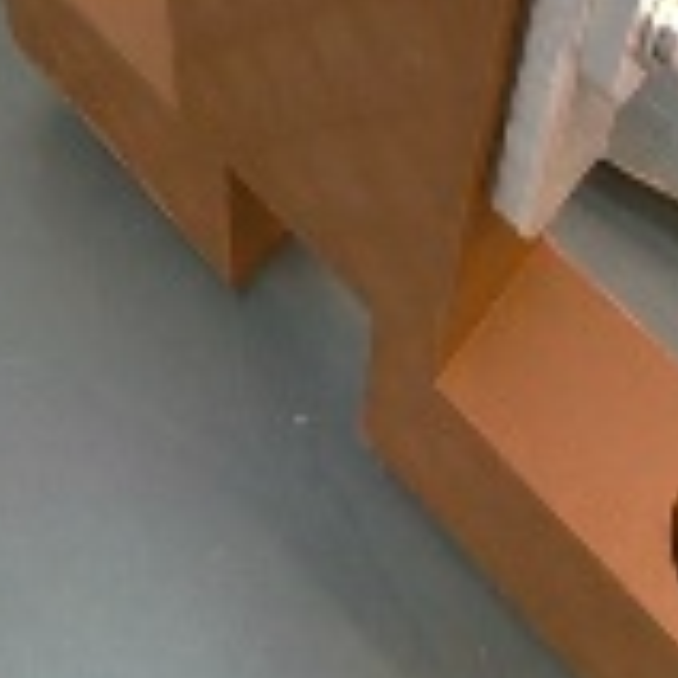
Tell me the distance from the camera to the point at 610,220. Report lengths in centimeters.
~22.1 cm
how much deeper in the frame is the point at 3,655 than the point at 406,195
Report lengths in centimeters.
~2.6 cm
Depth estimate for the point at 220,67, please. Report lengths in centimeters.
~16.5 cm
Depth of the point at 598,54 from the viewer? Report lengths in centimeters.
~11.8 cm
